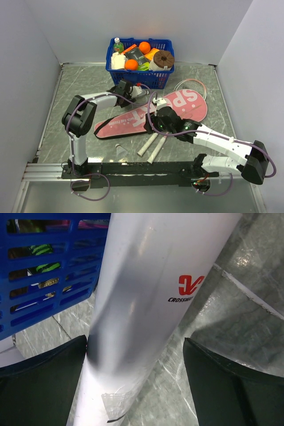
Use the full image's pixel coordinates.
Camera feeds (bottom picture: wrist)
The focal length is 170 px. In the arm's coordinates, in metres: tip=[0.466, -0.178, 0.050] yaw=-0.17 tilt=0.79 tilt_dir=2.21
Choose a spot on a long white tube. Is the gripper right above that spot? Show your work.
Long white tube: pixel (142, 288)
Where the gripper would land: (134, 341)
Error right in the image ≈ 0.029 m
Error up in the image ≈ 0.053 m
Image right, in the arm's axes = (cos(yaw), sin(yaw)) = (cos(-0.17), sin(-0.17)) = (0.986, -0.169)
Image up, in the arm's axes = (-sin(yaw), cos(yaw)) = (0.169, 0.986)
Move = error right × image right + error up × image up = 0.029 × (0.986, -0.169) + 0.053 × (0.169, 0.986) = (0.038, 0.047) m
Target = tip + move = (0.466, -0.178) + (0.038, 0.047) = (0.504, -0.131) m
Length of the move = √(0.038² + 0.047²) = 0.060 m
Lined up (within 0.02 m)? 0.060 ≥ 0.02, so no
